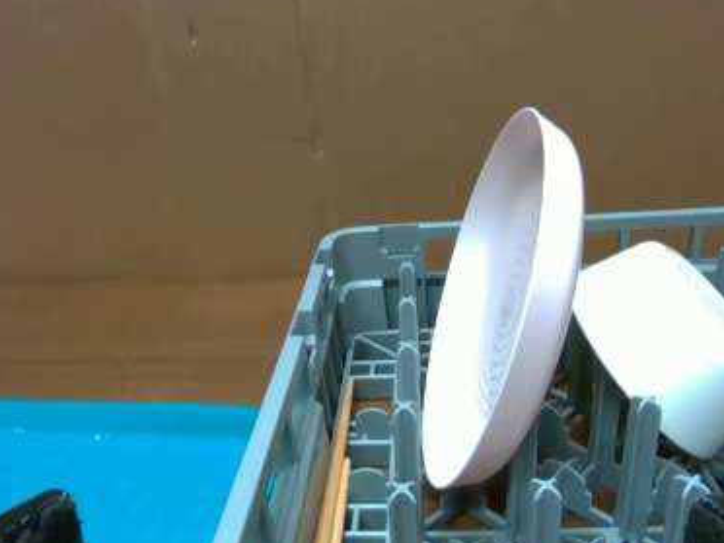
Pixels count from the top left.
(1) chopsticks visible? Answer yes or no.
Solution: Yes
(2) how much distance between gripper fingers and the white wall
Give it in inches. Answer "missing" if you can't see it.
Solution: missing
